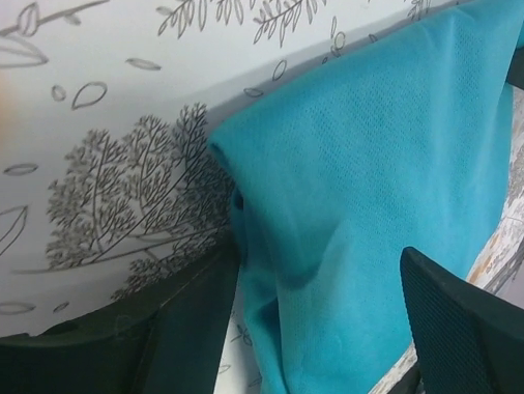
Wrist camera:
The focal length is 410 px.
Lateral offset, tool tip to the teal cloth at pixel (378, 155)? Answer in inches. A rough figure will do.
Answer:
1 in right.
